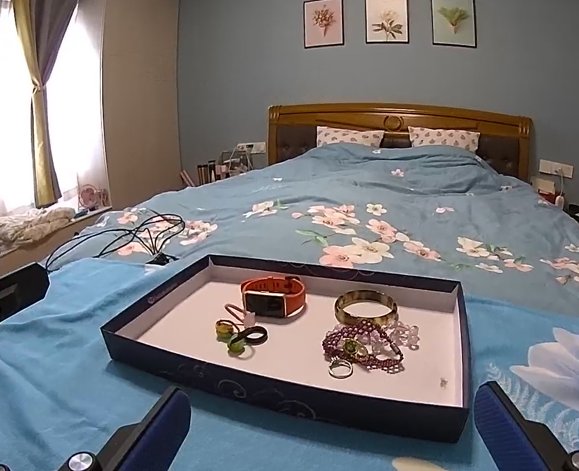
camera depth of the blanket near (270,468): 17.2 cm
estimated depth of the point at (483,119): 189.3 cm
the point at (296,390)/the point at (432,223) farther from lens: the point at (432,223)
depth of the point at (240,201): 119.8 cm
